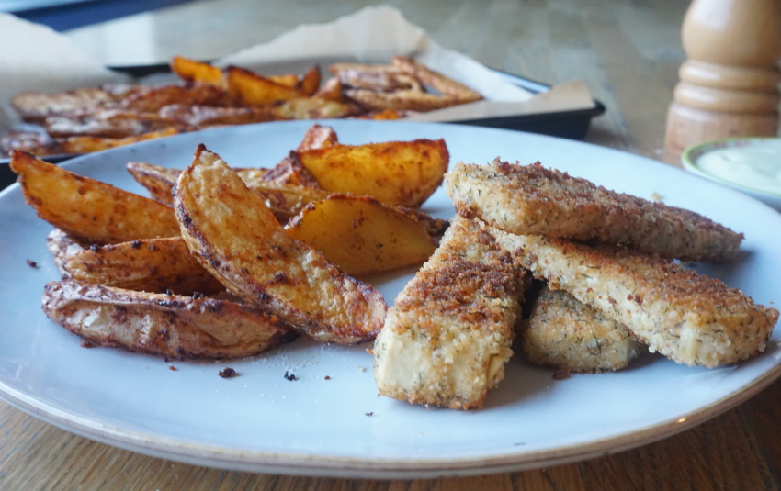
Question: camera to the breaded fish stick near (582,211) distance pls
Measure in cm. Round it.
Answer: The depth is 28 cm.

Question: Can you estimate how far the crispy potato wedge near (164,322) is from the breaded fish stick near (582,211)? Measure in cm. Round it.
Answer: roughly 13 cm

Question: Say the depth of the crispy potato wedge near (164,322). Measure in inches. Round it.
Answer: Estimated at 11 in.

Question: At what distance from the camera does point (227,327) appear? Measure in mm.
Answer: Close to 279 mm.

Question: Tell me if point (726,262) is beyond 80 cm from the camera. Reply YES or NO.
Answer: NO

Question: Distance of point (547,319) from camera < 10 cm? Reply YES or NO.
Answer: NO

